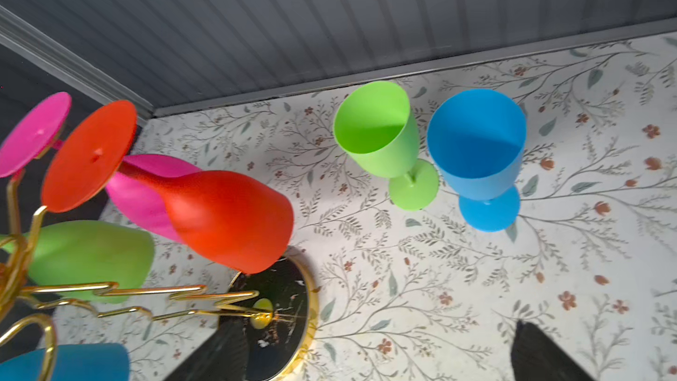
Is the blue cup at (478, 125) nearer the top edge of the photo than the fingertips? Yes.
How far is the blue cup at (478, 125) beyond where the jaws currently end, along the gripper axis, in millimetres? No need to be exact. 232 mm.
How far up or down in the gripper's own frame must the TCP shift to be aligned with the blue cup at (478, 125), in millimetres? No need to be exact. 23 mm down.
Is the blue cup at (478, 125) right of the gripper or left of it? Right.
